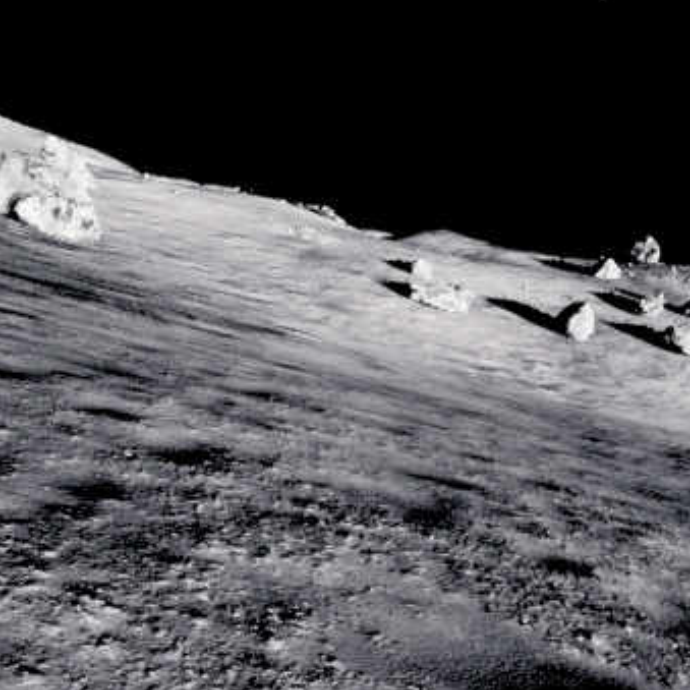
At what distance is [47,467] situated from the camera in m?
3.86

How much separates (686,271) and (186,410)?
8220 cm

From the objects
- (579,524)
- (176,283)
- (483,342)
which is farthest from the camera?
(483,342)

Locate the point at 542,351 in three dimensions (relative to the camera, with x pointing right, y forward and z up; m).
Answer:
(10.23, 37.09, -0.49)

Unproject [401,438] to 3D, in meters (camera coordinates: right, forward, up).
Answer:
(0.75, 9.35, -1.35)

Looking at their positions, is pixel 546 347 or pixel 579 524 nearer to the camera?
pixel 579 524

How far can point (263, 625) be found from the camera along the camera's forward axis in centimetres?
290

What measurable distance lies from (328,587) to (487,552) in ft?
6.95

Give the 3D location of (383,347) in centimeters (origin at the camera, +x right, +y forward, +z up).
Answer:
(148, 2864, -18)

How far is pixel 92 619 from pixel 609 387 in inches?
1351

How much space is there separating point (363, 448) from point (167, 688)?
5656 mm

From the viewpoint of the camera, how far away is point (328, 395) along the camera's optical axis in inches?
443

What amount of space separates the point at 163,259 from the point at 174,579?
26704 millimetres

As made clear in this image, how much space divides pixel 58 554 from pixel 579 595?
151 inches

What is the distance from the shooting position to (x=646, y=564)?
6625 mm

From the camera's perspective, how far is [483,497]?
286 inches

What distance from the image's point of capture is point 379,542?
467 cm

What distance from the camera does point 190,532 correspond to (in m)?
3.64

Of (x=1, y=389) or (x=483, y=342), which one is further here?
(x=483, y=342)

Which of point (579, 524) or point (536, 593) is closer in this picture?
point (536, 593)

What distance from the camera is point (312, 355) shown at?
1776cm

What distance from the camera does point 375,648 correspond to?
3.09 meters

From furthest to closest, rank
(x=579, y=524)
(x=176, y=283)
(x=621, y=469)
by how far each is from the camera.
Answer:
(x=176, y=283) > (x=621, y=469) > (x=579, y=524)
